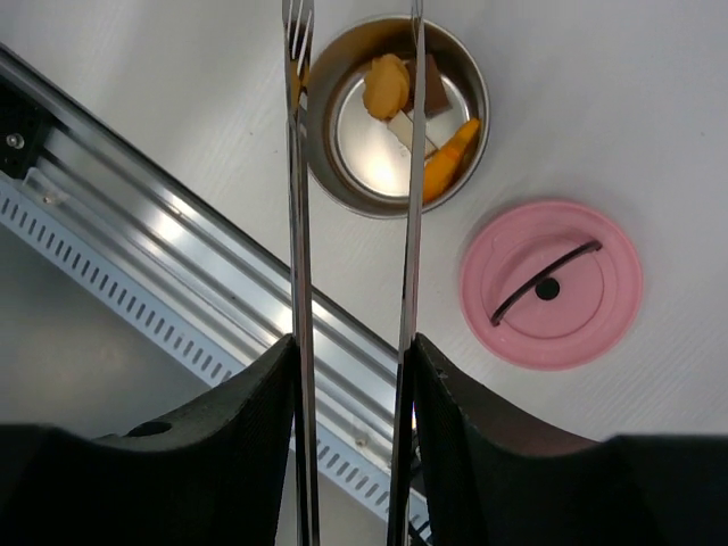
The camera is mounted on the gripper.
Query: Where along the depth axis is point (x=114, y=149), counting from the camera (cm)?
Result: The camera is 37.8 centimeters from point (x=114, y=149).
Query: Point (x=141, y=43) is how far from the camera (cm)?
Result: Estimated at 35.4 centimeters.
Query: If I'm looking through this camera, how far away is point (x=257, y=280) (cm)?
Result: The camera is 37.4 centimeters from point (x=257, y=280).
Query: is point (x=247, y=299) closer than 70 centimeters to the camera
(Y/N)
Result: Y
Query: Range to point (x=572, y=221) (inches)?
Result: Looks like 11.8 inches.
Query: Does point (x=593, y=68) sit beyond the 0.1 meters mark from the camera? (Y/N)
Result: Y
